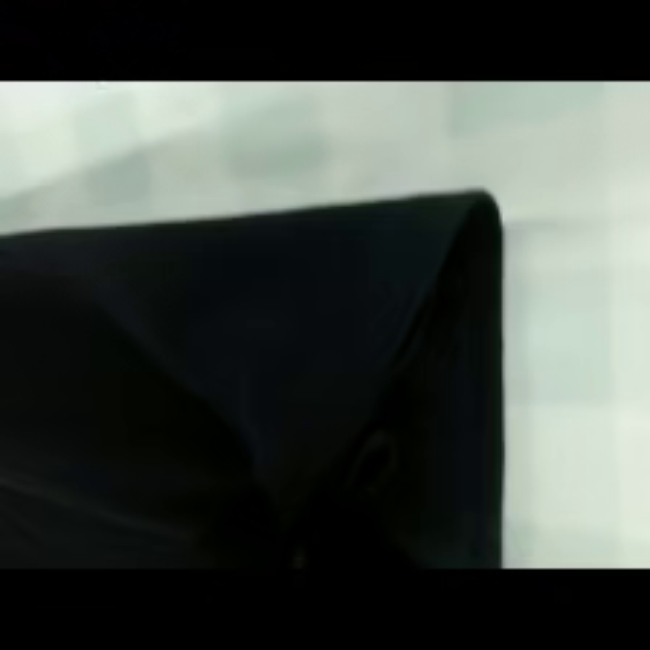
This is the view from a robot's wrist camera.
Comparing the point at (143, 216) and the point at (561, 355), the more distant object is the point at (143, 216).
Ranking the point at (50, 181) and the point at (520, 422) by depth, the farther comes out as the point at (50, 181).
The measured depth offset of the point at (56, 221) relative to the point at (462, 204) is 107 mm.
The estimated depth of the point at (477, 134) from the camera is 186 mm.
